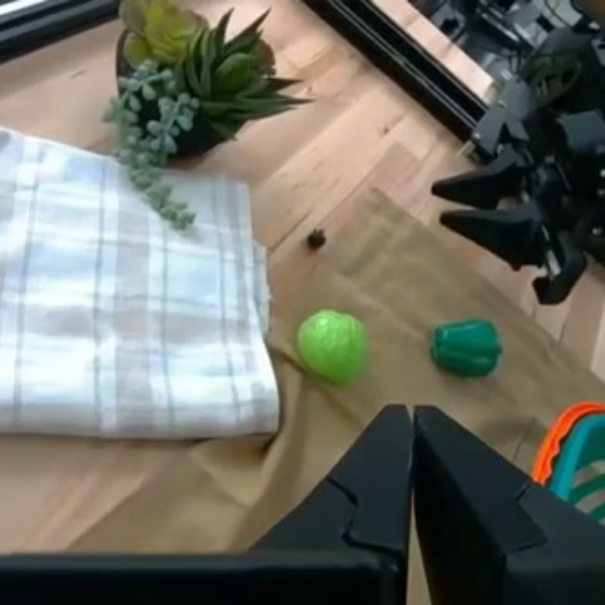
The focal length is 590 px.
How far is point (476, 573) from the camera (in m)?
0.067
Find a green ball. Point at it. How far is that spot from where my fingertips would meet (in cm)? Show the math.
Where the fingertips would meet: at (421, 436), depth ~ 11.0 cm
Green ball: at (332, 334), depth ~ 40.3 cm
Ahead = object depth - fingertip depth = 40.3 - 11.0 = 29.3 cm
Right of the fingertips ~ -3.3 cm
Down from the fingertips ~ -1.8 cm
Total distance = sqrt(ahead**2 + right**2 + down**2) = sqrt(29.3**2 + (-3.3)**2 + (-1.8)**2) = 29.5 cm
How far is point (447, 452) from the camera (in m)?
0.084
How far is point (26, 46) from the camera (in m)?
0.431
